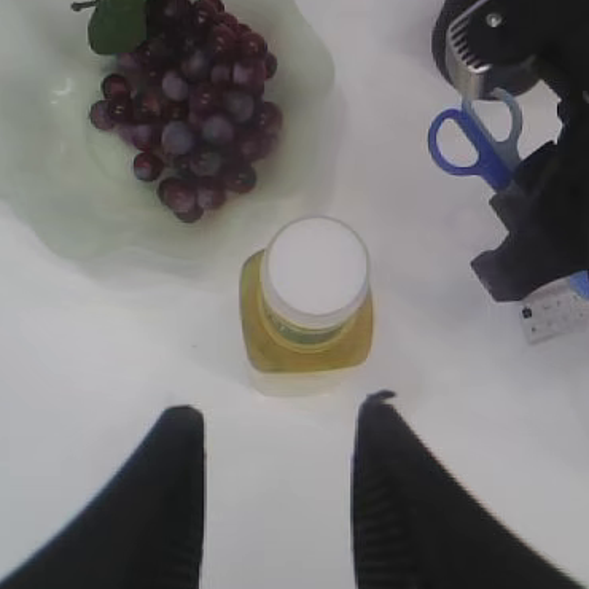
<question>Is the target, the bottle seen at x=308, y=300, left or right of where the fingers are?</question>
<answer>Should be right.</answer>
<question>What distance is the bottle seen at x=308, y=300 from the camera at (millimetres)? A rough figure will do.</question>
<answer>278 mm from the camera.</answer>
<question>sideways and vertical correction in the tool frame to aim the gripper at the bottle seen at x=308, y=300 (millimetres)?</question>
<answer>Go 12 mm right and 42 mm down.</answer>
